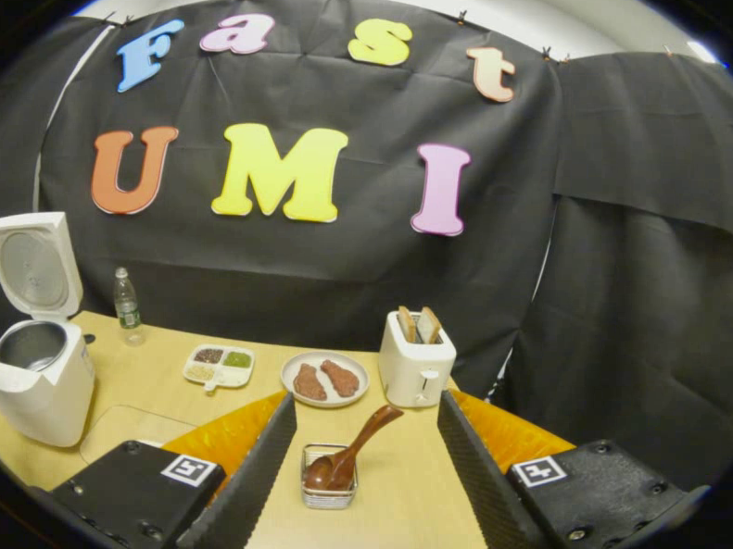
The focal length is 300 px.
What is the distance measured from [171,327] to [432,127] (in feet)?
3.586

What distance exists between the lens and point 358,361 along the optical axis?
75.5cm

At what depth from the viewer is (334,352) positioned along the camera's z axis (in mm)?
729

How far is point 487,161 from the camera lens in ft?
2.740

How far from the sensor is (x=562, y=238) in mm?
854

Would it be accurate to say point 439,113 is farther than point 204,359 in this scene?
Yes

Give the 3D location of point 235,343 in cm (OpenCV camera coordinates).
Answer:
(-35.9, 21.2, 74.4)

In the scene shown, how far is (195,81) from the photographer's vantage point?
623 millimetres

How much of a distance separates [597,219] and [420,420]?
2.738 feet

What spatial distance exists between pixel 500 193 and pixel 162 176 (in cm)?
106.7

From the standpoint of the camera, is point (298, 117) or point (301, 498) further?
point (298, 117)

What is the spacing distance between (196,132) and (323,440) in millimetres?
951

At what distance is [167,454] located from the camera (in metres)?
0.061

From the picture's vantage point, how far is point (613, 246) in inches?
25.51

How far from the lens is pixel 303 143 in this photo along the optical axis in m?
0.787

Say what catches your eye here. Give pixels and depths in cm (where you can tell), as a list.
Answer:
- clear shallow container (128, 428)
- small wire chopstick holder (328, 490)
- water bottle (126, 307)
- cooker (35, 386)
- wooden spoon (346, 458): 32.5 cm

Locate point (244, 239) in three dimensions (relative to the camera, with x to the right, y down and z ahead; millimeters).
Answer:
(-349, -115, 798)
